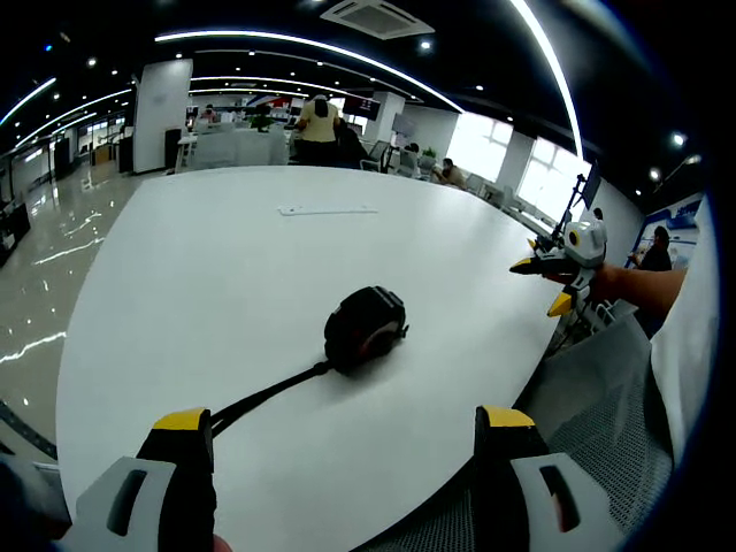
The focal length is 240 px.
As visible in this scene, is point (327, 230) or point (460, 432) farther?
point (327, 230)

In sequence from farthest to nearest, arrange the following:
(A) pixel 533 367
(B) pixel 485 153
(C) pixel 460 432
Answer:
(B) pixel 485 153 → (A) pixel 533 367 → (C) pixel 460 432

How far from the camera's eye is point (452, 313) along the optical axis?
1.257 ft

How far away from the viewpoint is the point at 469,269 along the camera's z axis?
21.07 inches

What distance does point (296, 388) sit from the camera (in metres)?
0.226

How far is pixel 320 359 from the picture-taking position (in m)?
0.261

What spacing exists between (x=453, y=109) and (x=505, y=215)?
5.847 metres

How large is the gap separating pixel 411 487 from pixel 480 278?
47.1 cm

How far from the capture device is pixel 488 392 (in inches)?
10.46

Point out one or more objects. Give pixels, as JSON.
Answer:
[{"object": "dark ceiling", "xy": [460, 46]}]

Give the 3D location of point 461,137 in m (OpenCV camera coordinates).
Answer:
(2.819, -4.127, 5.090)

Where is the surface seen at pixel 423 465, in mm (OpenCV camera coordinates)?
(65, 166, 184)

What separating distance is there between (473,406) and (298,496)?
0.217 metres

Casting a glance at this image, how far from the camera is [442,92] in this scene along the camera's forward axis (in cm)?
421.1

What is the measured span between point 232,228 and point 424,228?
0.510 meters

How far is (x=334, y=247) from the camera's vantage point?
1.509ft

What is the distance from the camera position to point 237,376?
217 mm

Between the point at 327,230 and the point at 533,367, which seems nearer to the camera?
the point at 533,367
